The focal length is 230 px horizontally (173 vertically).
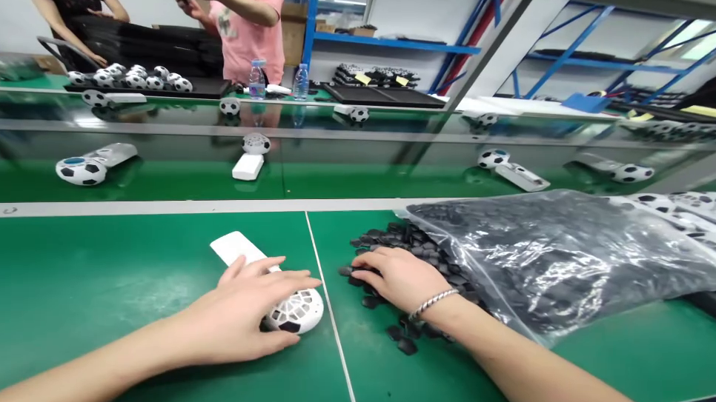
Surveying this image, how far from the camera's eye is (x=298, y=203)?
0.407 m

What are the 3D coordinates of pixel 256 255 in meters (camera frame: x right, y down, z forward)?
(-0.120, 0.087, 0.253)

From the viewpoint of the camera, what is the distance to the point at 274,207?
1.244 feet

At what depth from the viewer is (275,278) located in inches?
8.18

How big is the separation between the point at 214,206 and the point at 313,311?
0.889 ft

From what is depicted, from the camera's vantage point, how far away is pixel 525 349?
21.5 cm

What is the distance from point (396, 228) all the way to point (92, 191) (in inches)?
22.42

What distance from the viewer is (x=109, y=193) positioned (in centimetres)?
34.6

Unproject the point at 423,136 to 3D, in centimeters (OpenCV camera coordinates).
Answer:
(52.5, -72.1, 224.9)

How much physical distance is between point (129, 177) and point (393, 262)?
557 mm

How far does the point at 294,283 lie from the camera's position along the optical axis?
205mm

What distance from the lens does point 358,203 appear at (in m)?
0.442

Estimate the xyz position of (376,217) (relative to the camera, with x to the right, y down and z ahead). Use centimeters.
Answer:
(2.9, 3.8, 41.4)

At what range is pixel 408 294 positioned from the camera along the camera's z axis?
0.237 meters

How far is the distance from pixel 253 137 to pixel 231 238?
13.61 inches

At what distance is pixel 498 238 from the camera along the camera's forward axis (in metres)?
0.354
